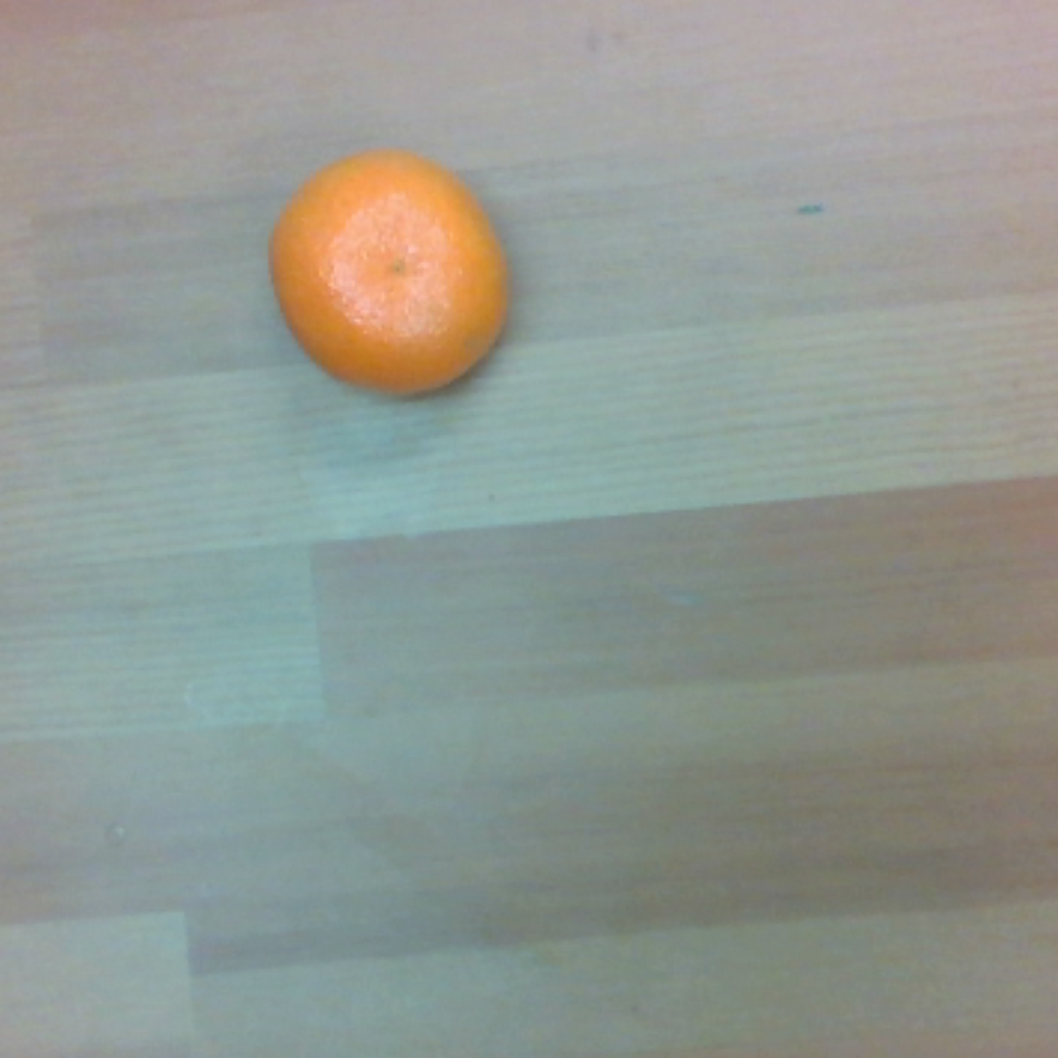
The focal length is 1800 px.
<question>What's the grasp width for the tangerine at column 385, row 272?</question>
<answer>I'd put it at 52 millimeters.</answer>
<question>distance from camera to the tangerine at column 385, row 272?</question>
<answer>I'd say 408 millimeters.</answer>
